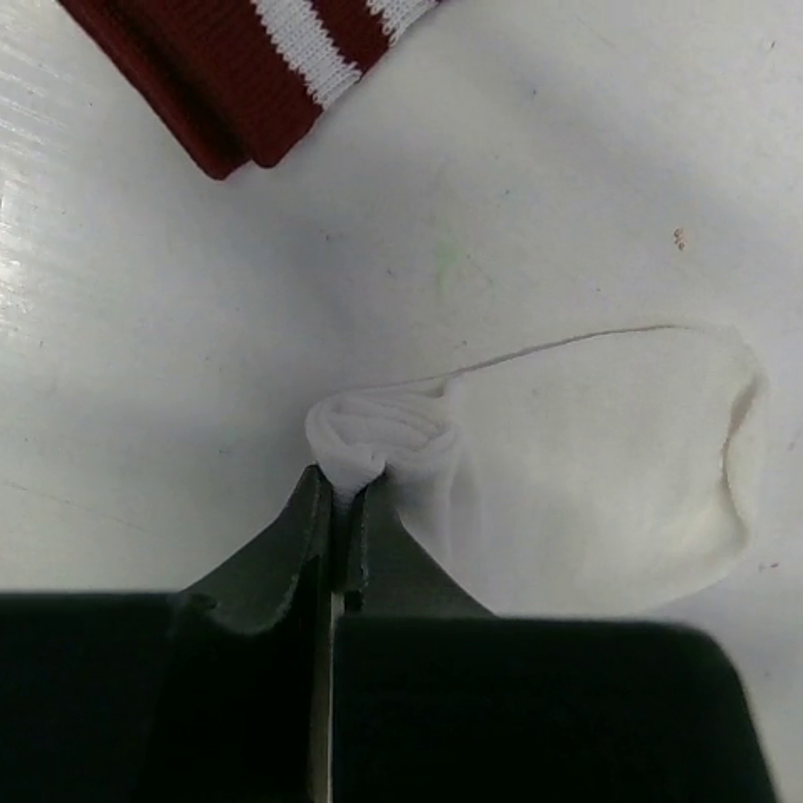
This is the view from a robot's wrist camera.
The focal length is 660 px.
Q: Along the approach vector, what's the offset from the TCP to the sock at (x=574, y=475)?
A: 23mm.
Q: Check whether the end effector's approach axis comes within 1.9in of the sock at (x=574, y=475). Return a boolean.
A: False
